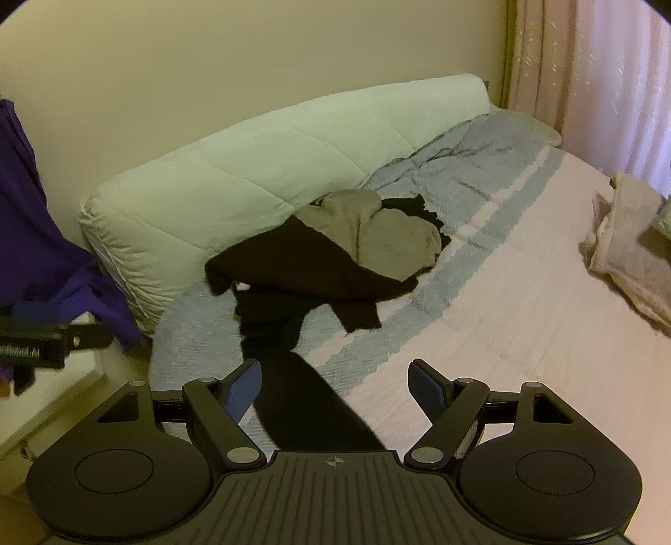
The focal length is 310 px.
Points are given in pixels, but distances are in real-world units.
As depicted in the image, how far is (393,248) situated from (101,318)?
557 millimetres

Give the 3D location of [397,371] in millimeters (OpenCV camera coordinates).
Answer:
(88, 122, 430)

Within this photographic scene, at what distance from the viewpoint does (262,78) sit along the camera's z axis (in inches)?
23.54

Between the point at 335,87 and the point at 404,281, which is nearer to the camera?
the point at 404,281

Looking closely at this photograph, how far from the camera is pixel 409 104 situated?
0.74 metres

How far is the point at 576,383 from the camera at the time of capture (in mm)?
401

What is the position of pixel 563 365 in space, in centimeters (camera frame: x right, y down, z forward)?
(39.9, 14.0, 42.8)

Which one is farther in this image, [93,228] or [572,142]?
[572,142]

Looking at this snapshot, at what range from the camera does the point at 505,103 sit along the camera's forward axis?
131.7cm

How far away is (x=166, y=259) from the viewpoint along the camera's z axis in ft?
1.67

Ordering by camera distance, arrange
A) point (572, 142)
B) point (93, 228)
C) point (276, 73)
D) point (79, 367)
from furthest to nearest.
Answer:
point (572, 142) > point (276, 73) > point (93, 228) > point (79, 367)

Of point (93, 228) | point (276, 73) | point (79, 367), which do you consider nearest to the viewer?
point (79, 367)

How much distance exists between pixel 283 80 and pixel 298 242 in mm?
437

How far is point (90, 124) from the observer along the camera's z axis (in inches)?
16.06

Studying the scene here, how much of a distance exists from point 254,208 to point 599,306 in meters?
0.75

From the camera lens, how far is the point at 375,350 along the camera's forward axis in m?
0.45

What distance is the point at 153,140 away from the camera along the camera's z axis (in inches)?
20.42

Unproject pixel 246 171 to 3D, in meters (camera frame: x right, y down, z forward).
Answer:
(-0.170, -0.217, 0.546)

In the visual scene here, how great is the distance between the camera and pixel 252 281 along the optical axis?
513 millimetres

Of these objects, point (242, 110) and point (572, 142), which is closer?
point (242, 110)

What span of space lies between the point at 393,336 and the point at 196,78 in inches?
25.42

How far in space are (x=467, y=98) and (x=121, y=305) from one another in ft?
3.97

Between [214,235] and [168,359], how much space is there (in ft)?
0.78
